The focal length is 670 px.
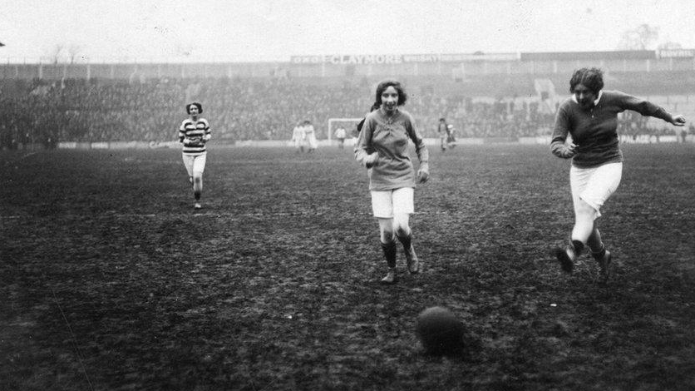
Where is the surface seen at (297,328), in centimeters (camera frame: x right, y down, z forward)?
(-38, 100, 505)

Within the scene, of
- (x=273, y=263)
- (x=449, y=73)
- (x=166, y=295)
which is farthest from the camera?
(x=449, y=73)

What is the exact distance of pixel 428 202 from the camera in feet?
43.0

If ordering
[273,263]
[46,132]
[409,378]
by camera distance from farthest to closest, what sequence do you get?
[46,132], [273,263], [409,378]

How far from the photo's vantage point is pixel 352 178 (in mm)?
19281

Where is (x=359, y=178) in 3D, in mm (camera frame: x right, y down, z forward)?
(347, -491, 19264)

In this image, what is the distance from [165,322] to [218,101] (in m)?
56.1

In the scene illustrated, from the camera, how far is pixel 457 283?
642 centimetres

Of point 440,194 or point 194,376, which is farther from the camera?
point 440,194

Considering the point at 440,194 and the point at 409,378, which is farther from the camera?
the point at 440,194

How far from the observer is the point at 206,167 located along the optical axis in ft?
82.7

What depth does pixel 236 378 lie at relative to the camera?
3.98 meters

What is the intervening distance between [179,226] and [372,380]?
277 inches

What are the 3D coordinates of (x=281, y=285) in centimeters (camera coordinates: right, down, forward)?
(-63, 87, 643)

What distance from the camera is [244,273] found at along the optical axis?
701 cm

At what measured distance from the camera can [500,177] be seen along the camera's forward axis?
734 inches

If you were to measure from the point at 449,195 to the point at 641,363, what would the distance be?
10.0m

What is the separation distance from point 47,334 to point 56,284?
1.81 meters

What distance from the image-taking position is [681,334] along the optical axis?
469 centimetres

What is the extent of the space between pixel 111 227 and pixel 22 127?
37145mm

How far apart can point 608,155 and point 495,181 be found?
11.1 meters

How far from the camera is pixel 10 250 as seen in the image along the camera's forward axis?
8.45 meters

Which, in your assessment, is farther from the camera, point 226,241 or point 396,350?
point 226,241
